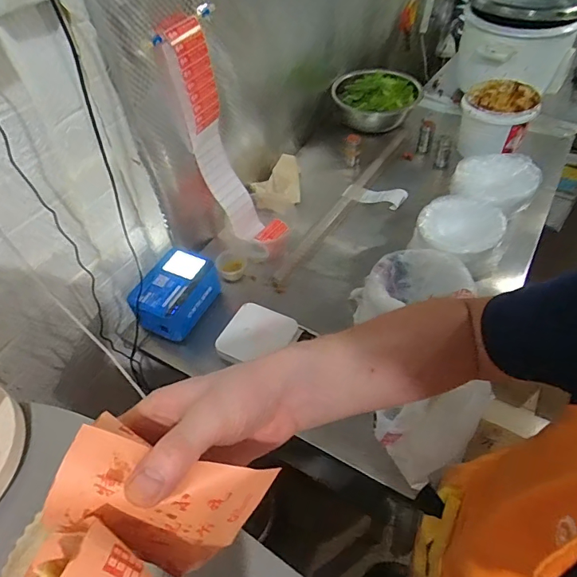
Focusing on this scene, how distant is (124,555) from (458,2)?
166.0 cm

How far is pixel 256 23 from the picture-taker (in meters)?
1.05

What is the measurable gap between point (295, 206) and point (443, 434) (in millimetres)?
679

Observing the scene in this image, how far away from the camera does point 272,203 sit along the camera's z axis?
3.768 feet

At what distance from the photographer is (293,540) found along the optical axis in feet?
4.42

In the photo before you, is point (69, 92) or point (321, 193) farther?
point (321, 193)

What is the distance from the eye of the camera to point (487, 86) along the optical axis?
1.04m

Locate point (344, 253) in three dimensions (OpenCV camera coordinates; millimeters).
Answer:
(132, -82, 1045)

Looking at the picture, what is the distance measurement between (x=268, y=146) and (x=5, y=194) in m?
0.70

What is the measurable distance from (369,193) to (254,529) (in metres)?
1.04

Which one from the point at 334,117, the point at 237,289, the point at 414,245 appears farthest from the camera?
the point at 334,117

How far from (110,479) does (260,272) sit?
31.98 inches

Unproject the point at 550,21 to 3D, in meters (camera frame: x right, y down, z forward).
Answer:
(0.547, -0.557, 0.928)

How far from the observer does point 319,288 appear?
0.99m

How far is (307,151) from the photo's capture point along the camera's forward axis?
1.28 m

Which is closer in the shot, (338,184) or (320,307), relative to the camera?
(320,307)

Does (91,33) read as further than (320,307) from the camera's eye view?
No

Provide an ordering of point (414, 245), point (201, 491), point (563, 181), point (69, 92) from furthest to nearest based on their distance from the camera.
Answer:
point (563, 181) > point (414, 245) > point (69, 92) > point (201, 491)

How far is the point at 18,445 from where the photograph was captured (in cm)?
51.7

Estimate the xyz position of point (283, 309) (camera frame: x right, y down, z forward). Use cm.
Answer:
(-1.2, 4.9, 102.3)

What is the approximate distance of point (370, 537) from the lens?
1315 mm

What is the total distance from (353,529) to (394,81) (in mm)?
1304

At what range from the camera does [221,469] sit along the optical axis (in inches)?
9.87
